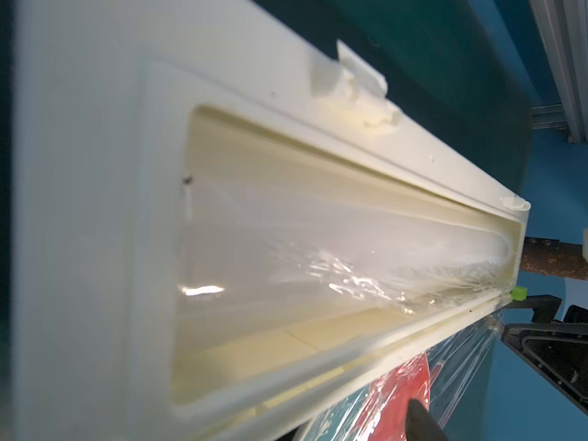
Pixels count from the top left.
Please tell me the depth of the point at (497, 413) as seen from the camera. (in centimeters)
58.6 centimeters

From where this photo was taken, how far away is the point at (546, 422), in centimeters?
52.5 centimeters

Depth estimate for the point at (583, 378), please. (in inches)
7.2 inches

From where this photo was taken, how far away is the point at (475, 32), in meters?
0.292 meters

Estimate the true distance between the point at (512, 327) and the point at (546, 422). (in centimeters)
56.0 centimeters

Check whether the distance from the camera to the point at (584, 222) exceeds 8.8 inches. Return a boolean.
true

